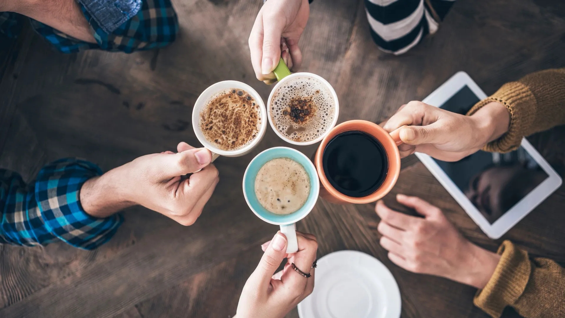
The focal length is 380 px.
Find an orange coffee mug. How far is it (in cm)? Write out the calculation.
Position in the image: (390, 152)
Opposite edges: (320, 195), (402, 127)
Span in the image = sqrt((402 - 320)^2 + (195 - 127)^2) = 107 px
Actual span ≈ 11.7 cm
Depth = focal length * actual span / span in the image = 380 * 11.7 / 107 = 41.6 cm
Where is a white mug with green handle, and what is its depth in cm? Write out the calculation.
Position in the image: (289, 77)
Opposite edges: (277, 65), (323, 138)
Span in the image = sqrt((323 - 277)^2 + (138 - 65)^2) = 86 px
Actual span ≈ 10.0 cm
Depth = focal length * actual span / span in the image = 380 * 10.0 / 86 = 44.2 cm
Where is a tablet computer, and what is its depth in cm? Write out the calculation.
Position in the image: (490, 171)
Opposite edges: (438, 87), (521, 219)
Span in the image = sqrt((521 - 438)^2 + (219 - 87)^2) = 156 px
Actual span ≈ 23.2 cm
Depth = focal length * actual span / span in the image = 380 * 23.2 / 156 = 56.5 cm
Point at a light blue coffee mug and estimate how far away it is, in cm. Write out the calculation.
Position in the image: (281, 218)
Opposite edges: (272, 148), (294, 252)
Span in the image = sqrt((294 - 272)^2 + (252 - 148)^2) = 106 px
Actual span ≈ 12.4 cm
Depth = focal length * actual span / span in the image = 380 * 12.4 / 106 = 44.5 cm
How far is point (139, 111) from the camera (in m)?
0.575
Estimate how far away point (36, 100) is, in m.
0.580
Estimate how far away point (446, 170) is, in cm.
55.8
